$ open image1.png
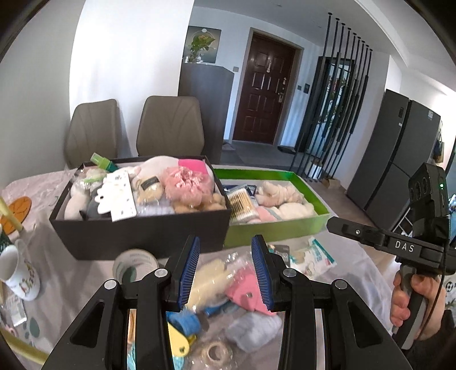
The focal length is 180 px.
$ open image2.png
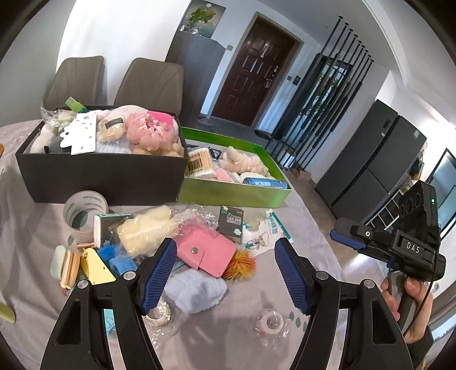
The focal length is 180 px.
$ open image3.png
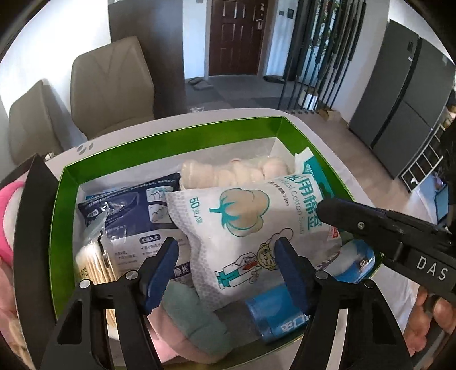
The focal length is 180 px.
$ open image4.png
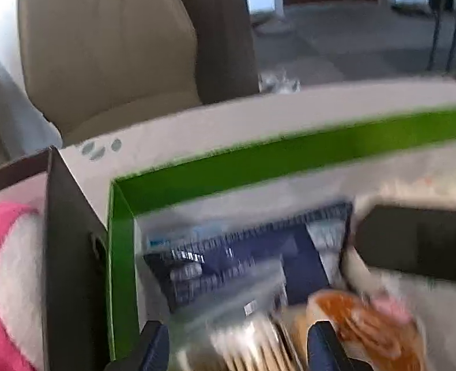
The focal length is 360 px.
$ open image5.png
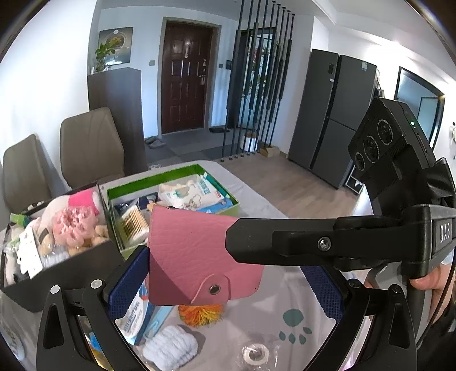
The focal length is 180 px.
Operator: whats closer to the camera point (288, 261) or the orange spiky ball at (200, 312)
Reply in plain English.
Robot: That's point (288, 261).
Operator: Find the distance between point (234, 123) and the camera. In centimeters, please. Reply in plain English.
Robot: 219.7 centimetres, roughly.
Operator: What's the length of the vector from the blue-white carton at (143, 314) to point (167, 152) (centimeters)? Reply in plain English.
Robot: Approximately 235.1 centimetres.
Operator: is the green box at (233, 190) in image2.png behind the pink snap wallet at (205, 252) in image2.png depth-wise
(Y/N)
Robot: Y.
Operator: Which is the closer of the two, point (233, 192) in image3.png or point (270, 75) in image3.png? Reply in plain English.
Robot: Should be point (233, 192) in image3.png.
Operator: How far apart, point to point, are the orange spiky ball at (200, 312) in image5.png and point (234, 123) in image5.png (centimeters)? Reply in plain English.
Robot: Around 227.6 centimetres, point to point.
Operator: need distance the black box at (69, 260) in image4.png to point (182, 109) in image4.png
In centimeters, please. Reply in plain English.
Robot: I get 81.1 centimetres.
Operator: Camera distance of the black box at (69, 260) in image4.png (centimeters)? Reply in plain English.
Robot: Roughly 13.4 centimetres from the viewpoint.
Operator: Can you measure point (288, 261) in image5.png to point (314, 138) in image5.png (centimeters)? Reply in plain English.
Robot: 242.5 centimetres
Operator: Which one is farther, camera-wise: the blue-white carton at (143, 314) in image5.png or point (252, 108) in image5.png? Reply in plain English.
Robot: Probably point (252, 108) in image5.png.
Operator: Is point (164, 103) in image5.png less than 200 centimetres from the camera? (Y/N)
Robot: N.
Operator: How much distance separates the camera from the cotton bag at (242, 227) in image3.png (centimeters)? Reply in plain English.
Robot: The depth is 11.2 centimetres.
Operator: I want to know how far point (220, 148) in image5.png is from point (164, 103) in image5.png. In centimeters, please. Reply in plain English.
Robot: Around 128.1 centimetres, point to point.
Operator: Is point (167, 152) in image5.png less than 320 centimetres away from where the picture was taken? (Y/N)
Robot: Y.
